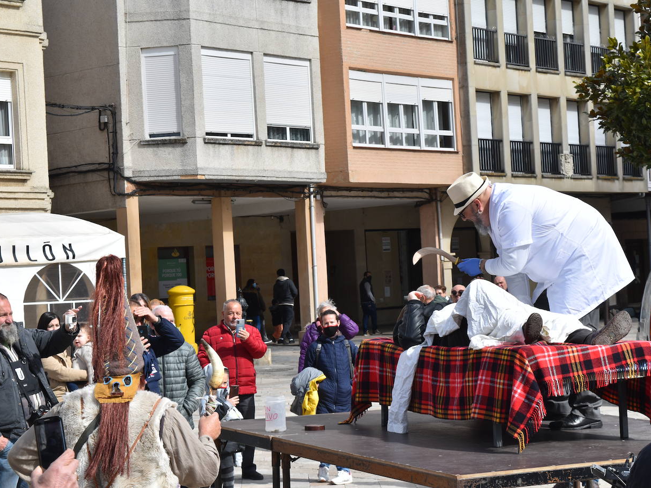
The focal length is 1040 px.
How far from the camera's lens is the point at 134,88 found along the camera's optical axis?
2303 cm

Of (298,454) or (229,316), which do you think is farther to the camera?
(229,316)

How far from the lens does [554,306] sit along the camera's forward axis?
6.23 m

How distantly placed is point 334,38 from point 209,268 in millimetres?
8743

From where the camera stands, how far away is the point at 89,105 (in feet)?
77.0

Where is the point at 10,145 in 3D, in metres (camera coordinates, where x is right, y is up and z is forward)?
(-6.31, 1.98, 20.84)

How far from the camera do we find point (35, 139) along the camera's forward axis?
20905mm

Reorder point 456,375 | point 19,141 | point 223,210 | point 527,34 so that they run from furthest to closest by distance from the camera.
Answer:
point 527,34 > point 223,210 > point 19,141 > point 456,375

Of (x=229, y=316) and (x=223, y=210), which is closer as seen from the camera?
(x=229, y=316)

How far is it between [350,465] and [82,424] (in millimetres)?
1618

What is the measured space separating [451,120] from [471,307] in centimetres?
2331

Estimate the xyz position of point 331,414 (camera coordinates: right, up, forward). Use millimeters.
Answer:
(48, -1294, 7867)

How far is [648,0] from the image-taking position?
1956 centimetres

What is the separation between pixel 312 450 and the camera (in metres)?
5.98

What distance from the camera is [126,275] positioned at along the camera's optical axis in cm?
2244

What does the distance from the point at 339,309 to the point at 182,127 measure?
12.4 meters

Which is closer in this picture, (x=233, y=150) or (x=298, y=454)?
(x=298, y=454)

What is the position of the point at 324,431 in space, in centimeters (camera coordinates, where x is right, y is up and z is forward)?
(0, -121, 670)

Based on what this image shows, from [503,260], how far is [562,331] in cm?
65

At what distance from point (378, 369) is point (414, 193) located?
2257 cm

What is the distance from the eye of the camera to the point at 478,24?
29.7 m

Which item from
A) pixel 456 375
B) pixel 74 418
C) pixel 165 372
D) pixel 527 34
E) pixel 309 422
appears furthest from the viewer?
pixel 527 34

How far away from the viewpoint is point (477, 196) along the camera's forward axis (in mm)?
6231
